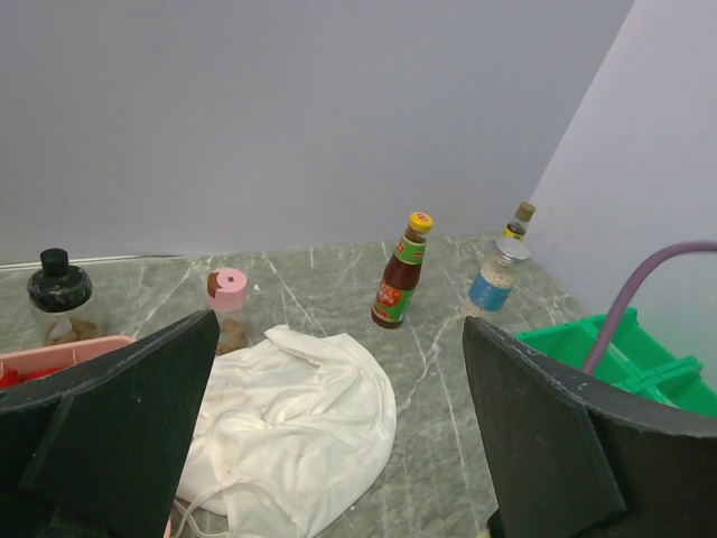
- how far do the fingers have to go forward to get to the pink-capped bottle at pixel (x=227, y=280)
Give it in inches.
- The pink-capped bottle at pixel (x=227, y=280) is 9.8 inches ahead.
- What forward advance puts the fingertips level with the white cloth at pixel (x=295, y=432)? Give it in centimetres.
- I'd say 8.9 centimetres.
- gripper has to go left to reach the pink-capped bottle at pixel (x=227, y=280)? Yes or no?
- yes
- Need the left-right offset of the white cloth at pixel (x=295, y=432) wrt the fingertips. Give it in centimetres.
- For the white cloth at pixel (x=295, y=432): 6.4 centimetres to the left.
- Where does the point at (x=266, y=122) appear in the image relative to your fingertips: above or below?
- The point at (x=266, y=122) appears above the fingertips in the image.
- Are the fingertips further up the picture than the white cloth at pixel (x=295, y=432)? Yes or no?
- Yes.
